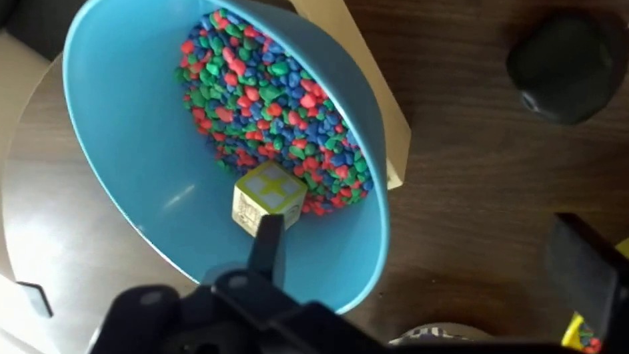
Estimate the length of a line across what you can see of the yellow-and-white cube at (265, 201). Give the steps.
Real size ≈ 4.0 cm
Edge pixels: (241, 226), (292, 175)
Size in the image = sqrt((292 - 241)^2 + (226 - 175)^2) = 72 px
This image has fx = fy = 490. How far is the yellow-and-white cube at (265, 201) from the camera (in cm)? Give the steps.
Distance from the camera = focal length * real size / size in the image = 490 * 4.0 / 72 = 27.2 cm
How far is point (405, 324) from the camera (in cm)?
42.2
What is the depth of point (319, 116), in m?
0.24
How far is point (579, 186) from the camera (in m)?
0.31
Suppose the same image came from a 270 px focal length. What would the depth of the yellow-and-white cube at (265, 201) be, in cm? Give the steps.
Distance from the camera = focal length * real size / size in the image = 270 * 4.0 / 72 = 15.0 cm
